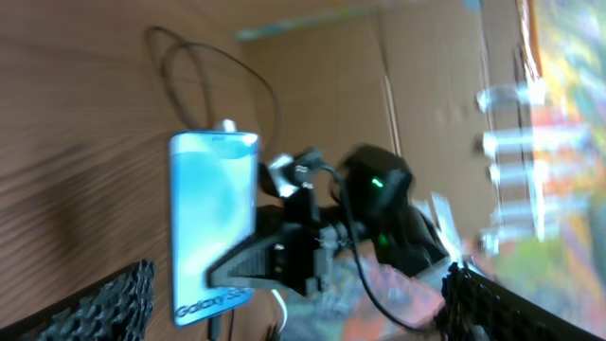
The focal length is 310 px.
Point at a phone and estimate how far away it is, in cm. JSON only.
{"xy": [213, 155], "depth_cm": 25.0}
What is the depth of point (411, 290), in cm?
113.5
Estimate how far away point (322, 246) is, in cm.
28.6
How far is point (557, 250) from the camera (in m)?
1.064
